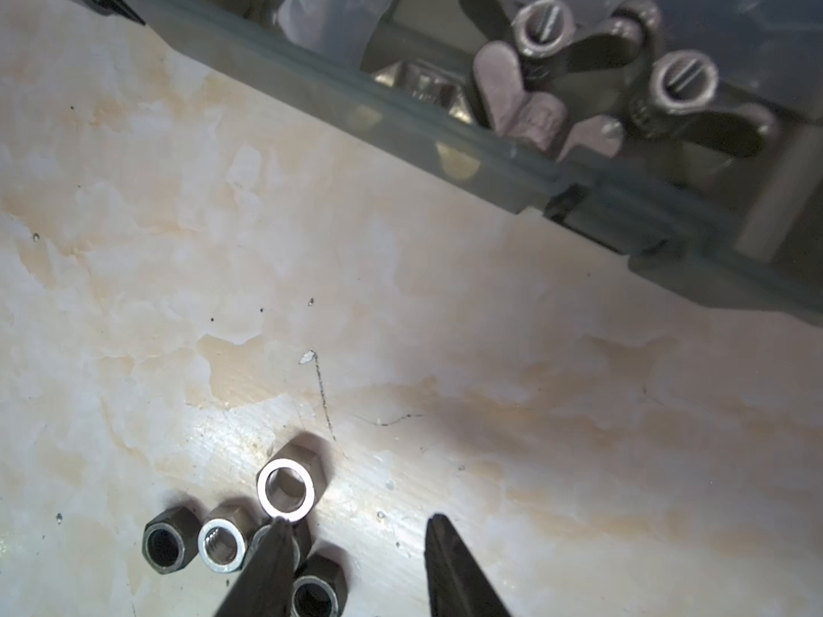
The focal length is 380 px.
(1) If the silver nut @ (318, 597) were spun around to face directly away from the grey hex nut @ (170, 533), which side of the picture would it be facing, left or right?
Solution: right
(2) Tracing a straight line with your finger from the silver nut @ (318, 597) toward the grey hex nut @ (170, 533), do you move right or left?
Solution: left
